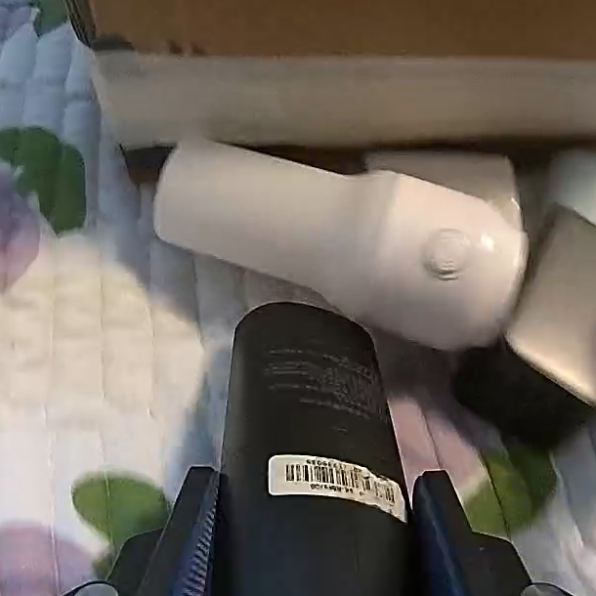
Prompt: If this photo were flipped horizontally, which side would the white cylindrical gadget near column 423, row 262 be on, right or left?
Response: left

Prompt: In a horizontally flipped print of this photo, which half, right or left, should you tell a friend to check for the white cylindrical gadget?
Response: left

